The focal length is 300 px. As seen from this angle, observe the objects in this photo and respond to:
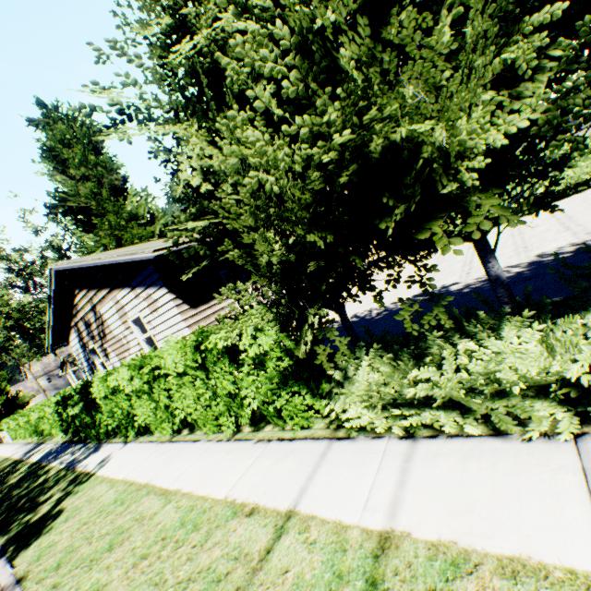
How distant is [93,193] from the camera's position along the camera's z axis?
2005 centimetres

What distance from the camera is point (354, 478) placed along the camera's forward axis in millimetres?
3377

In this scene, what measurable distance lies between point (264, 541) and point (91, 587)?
8.56ft

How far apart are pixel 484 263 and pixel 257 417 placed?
17.4 feet

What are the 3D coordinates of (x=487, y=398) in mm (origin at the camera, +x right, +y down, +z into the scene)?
(2106, 1132, 3248)

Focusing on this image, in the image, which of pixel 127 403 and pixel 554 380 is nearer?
pixel 554 380

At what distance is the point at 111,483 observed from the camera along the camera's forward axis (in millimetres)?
6699

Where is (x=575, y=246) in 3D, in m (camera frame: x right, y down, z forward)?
(6.48, -1.14, 6.84)

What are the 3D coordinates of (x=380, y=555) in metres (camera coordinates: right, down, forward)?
(0.71, 2.16, 2.45)

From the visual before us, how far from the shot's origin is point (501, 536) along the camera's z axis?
7.13ft

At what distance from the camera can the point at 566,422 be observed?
8.68ft

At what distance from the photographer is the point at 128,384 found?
838 cm

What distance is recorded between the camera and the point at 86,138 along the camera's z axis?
20.7m

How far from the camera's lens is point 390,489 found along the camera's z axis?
9.87 feet

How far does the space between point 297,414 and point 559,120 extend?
4.43 meters

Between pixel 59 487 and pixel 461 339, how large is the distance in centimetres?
1092

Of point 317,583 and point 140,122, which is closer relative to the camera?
point 317,583

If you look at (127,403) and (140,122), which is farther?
(127,403)

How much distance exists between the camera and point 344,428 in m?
4.34

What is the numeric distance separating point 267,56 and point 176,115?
8.02ft

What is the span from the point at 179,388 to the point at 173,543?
11.1 ft

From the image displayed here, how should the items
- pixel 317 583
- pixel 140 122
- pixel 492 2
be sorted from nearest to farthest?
1. pixel 492 2
2. pixel 317 583
3. pixel 140 122

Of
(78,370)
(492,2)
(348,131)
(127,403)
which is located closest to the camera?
(348,131)
